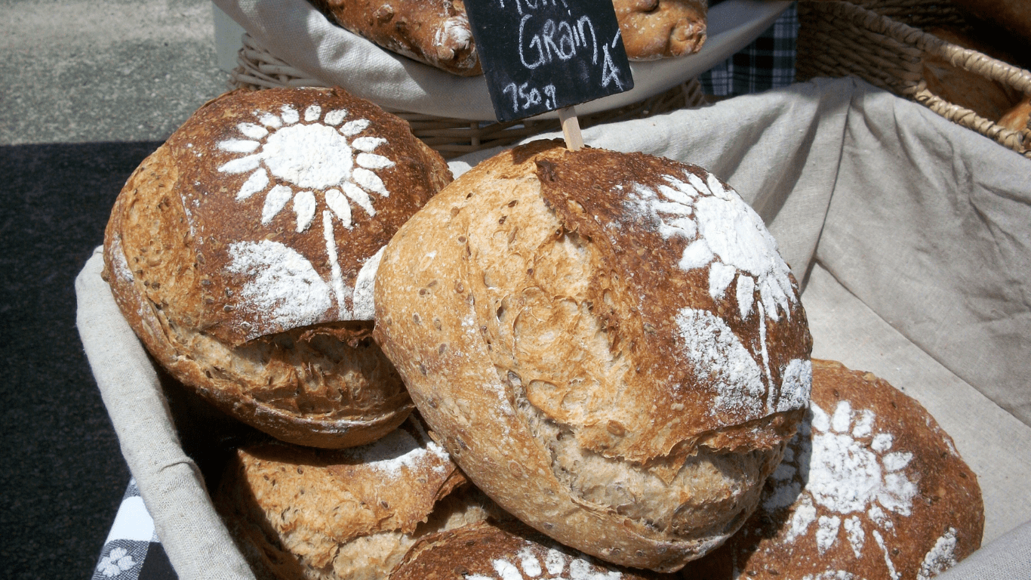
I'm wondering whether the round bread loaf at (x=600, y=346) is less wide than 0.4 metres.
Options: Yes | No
Yes
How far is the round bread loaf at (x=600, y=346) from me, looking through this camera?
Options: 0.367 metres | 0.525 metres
0.367 metres
